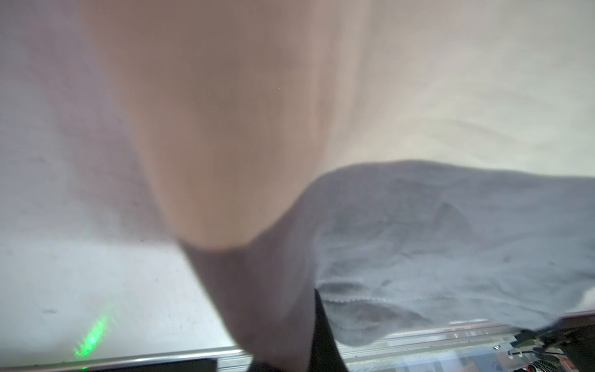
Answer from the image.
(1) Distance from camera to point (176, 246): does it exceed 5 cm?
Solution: yes
